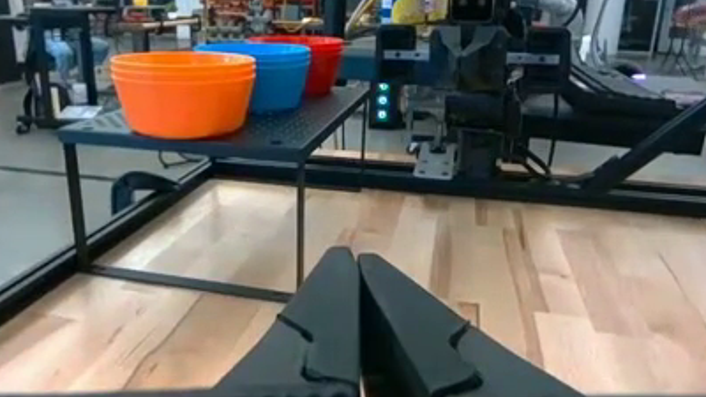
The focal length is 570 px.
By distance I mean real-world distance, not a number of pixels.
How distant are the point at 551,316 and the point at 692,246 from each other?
0.818 ft

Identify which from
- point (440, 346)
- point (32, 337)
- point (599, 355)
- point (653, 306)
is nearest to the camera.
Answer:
point (440, 346)

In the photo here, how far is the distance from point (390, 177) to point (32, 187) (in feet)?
7.773

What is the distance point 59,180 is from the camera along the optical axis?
2677mm

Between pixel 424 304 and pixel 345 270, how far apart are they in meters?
0.018

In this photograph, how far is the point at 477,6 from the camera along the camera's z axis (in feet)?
1.732

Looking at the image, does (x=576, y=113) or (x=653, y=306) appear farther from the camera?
(x=576, y=113)

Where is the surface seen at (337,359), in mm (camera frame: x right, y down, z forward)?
(-2, 18, 66)

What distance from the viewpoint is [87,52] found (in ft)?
11.473

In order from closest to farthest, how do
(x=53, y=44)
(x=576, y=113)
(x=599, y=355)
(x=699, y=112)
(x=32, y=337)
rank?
(x=32, y=337) < (x=599, y=355) < (x=699, y=112) < (x=576, y=113) < (x=53, y=44)

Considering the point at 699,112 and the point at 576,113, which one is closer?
the point at 699,112

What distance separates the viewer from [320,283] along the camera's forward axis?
0.091 metres

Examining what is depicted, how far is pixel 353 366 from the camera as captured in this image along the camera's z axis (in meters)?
0.065

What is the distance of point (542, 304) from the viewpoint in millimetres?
546

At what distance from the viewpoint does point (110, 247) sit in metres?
0.561

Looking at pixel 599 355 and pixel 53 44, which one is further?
pixel 53 44

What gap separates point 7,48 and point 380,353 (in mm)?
4610

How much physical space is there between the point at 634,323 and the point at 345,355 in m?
0.525

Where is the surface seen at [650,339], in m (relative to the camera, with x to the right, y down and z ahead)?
(0.248, 0.118, 0.501)

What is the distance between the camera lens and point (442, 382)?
6.3 cm

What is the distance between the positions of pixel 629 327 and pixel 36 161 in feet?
9.904

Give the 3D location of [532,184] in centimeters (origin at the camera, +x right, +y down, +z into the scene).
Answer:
(24.7, -2.0, 81.6)

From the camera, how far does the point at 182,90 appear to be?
1.561ft
